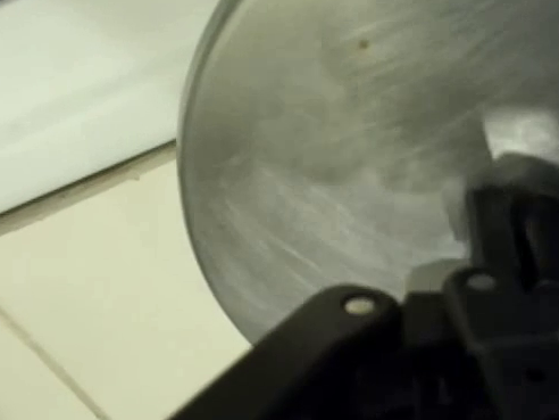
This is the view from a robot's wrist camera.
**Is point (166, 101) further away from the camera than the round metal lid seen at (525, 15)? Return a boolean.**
true

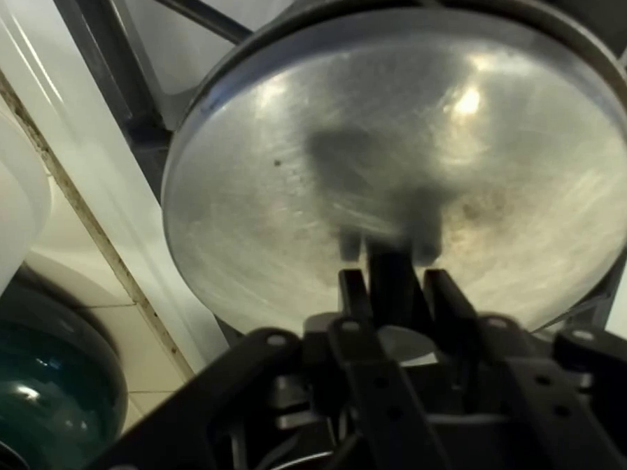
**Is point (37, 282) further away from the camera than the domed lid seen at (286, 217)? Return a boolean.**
true

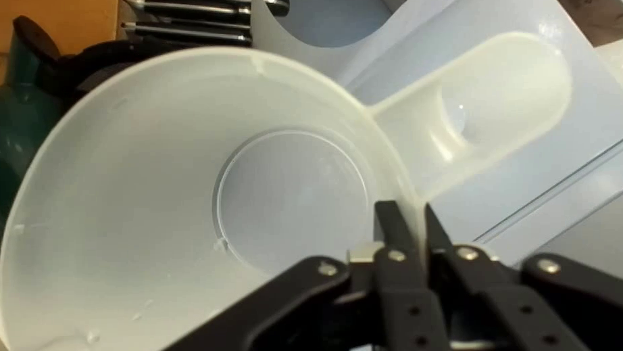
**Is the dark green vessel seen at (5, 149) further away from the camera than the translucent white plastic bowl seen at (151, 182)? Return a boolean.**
true

